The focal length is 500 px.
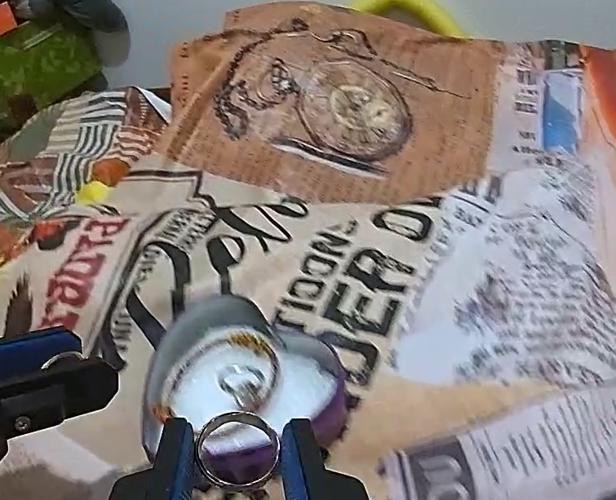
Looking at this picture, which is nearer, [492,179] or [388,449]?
[388,449]

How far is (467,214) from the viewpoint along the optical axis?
345mm

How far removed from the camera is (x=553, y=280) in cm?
28.1

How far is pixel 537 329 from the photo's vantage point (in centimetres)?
25.2

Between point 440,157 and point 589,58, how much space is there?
31.4 centimetres

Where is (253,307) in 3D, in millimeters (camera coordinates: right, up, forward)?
(-29, -30, 264)

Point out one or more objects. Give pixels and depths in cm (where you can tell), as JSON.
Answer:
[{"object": "box", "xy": [332, 405], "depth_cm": 22.2}, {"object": "silver ring", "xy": [236, 450]}]

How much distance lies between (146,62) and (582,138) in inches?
58.15

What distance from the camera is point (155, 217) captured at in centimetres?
37.5

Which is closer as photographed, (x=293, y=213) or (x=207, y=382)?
(x=207, y=382)

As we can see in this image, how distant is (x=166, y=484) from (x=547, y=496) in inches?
6.45

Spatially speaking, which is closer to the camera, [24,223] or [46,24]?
[24,223]

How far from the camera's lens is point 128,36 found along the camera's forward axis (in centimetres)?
155.0

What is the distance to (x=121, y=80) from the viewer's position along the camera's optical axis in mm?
1686

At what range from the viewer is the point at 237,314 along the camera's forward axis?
268 millimetres

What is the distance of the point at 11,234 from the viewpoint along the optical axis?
70.8 cm

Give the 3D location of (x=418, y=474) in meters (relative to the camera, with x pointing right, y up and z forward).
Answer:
(0.047, -0.088, 0.186)

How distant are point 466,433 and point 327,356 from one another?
0.244ft
